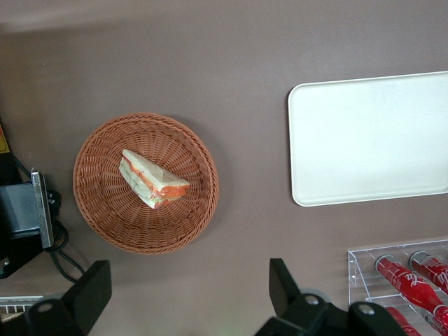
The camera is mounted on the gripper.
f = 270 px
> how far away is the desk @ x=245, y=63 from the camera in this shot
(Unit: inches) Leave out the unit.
22.0
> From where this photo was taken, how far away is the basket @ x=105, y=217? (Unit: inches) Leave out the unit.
23.0
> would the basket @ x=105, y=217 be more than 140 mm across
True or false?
true
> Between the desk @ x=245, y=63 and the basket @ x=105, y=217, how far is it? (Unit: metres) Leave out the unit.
0.441
